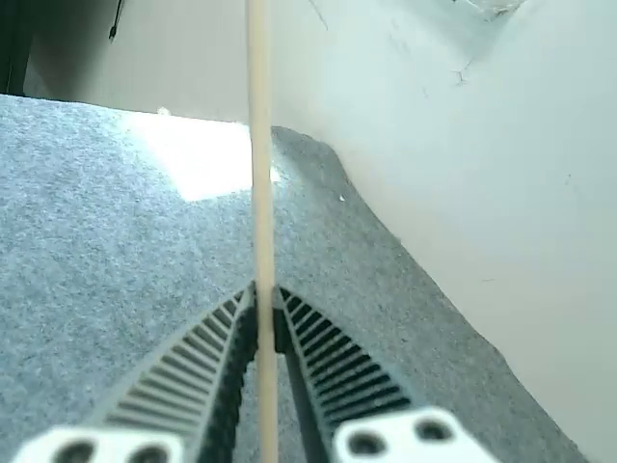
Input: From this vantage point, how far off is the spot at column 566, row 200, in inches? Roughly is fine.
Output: 16 in
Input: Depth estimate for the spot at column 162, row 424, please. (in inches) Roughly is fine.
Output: 3 in
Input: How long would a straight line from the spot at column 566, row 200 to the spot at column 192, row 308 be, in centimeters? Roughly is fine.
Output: 34 cm
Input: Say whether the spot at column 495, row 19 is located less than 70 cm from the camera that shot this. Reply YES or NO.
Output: YES
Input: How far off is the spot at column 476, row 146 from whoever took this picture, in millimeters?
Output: 445 mm
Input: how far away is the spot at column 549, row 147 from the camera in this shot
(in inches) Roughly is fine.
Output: 16 in
